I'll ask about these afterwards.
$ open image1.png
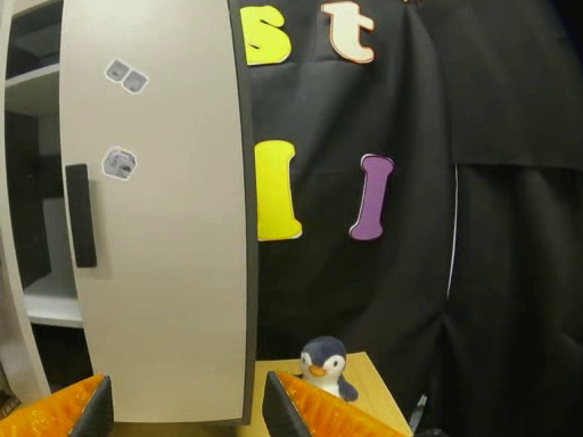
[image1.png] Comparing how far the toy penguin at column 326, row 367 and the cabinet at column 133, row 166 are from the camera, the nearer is the cabinet.
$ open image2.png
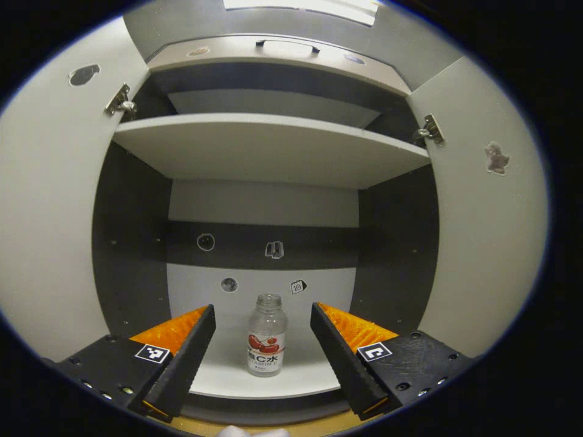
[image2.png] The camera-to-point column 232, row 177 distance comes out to 39.7 cm.
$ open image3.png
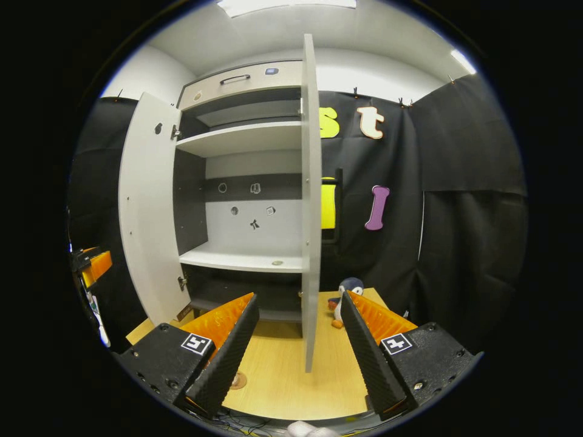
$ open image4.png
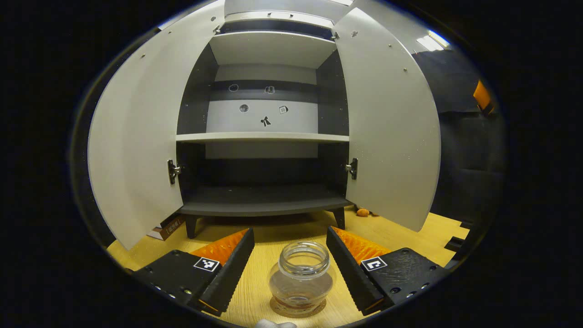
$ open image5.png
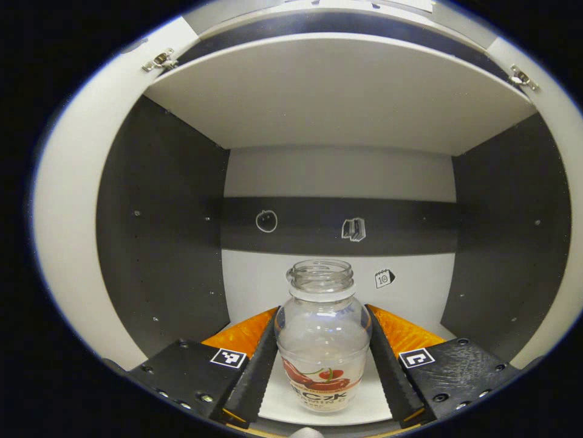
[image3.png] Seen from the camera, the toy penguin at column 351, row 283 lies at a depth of 52.6 cm.
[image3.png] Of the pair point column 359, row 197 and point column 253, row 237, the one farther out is point column 359, row 197.
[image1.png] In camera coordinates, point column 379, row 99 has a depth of 96.7 cm.
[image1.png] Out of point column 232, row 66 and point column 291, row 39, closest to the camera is point column 232, row 66.
